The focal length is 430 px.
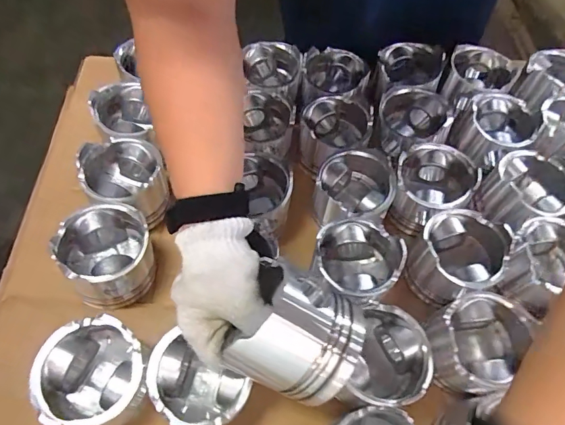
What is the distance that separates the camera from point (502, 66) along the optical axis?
24.04 inches

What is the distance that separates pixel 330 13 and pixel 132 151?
352mm

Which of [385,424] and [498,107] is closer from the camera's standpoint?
[385,424]

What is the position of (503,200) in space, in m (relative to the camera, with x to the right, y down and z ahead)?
(0.270, -0.014, 0.521)

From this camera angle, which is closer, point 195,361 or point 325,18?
point 195,361

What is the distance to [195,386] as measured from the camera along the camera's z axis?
42.1 centimetres

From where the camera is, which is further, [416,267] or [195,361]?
[416,267]

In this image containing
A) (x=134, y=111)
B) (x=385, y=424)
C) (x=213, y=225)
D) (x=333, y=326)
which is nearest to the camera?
(x=333, y=326)

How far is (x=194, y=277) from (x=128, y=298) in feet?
0.588

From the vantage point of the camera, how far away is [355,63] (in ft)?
1.996

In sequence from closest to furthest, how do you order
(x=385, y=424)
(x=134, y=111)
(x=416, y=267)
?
(x=385, y=424) < (x=416, y=267) < (x=134, y=111)

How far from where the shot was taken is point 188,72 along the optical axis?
1.130 feet

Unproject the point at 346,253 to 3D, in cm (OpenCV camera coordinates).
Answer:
(7.2, 4.6, 48.1)

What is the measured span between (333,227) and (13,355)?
0.374 m

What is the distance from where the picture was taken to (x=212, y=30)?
13.78 inches

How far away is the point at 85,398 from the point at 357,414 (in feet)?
0.843

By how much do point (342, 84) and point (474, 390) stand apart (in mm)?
435

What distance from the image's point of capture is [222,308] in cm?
32.8

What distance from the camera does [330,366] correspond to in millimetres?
307

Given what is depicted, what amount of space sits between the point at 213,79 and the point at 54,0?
5.678 ft

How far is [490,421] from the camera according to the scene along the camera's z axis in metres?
0.257

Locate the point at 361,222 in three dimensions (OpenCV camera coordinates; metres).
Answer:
(0.088, 0.011, 0.476)

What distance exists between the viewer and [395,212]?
54.5cm
